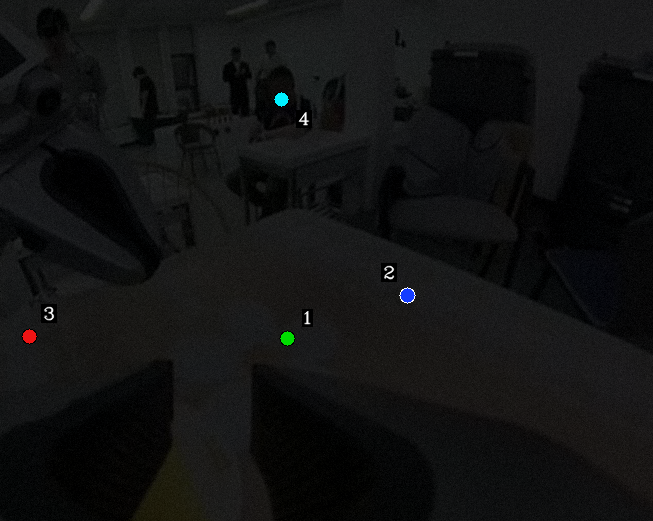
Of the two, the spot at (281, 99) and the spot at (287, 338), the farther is the spot at (281, 99).
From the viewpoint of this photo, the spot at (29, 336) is 25.0 cm away.
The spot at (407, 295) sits 40.8 cm from the camera.
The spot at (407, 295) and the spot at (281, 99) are 198.2 cm apart.
